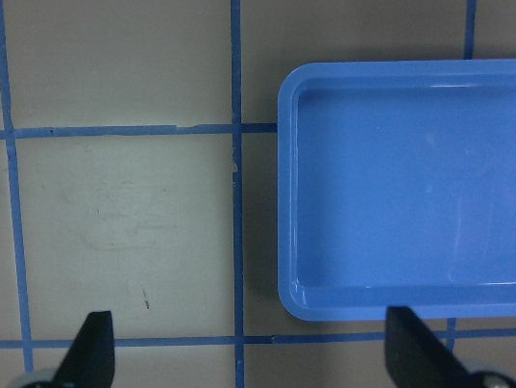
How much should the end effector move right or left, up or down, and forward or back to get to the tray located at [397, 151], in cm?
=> right 16.7; up 3.5; forward 27.2
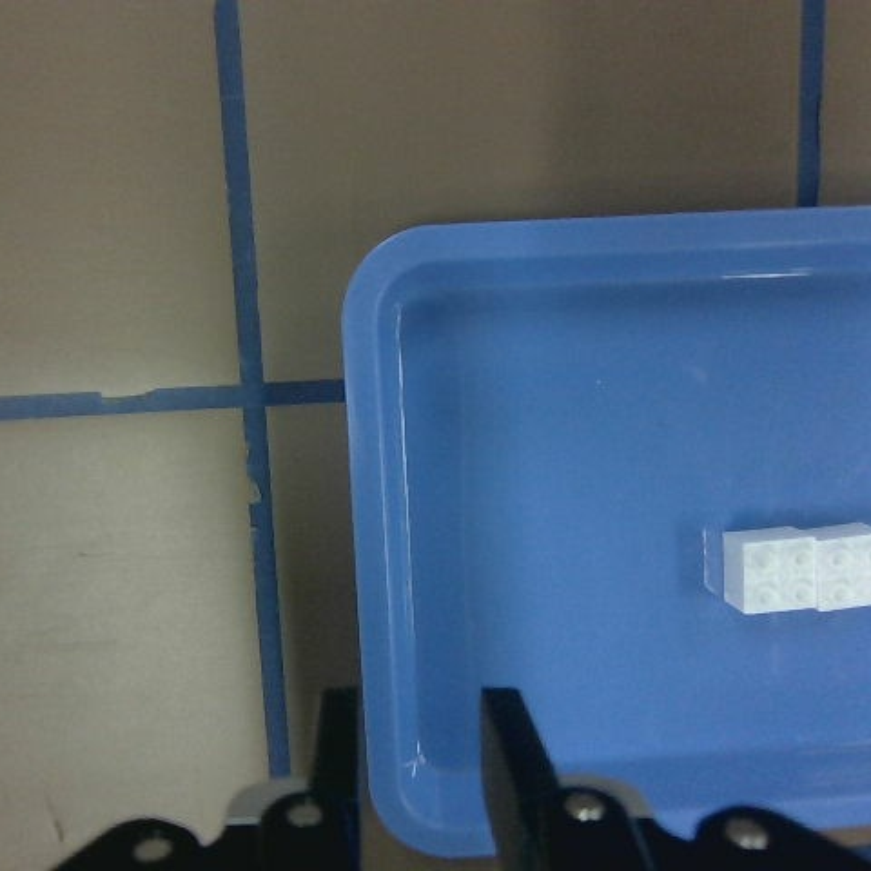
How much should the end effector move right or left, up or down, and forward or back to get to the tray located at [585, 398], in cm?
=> right 9.7; up 5.1; forward 24.3
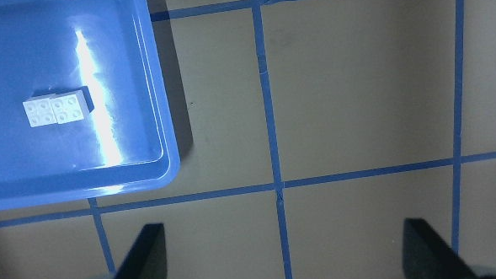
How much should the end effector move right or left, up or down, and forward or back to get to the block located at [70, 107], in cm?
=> left 22.6; up 0.9; forward 29.7
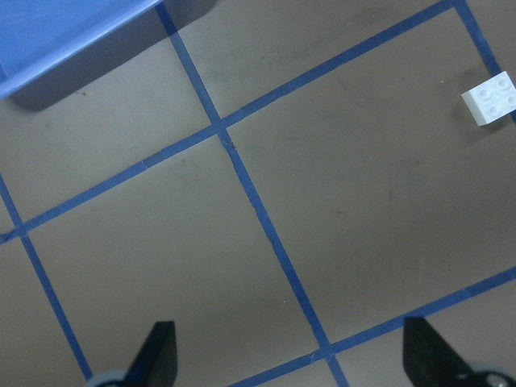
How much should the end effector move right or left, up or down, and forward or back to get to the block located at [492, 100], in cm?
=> right 17.9; up 12.1; forward 15.7
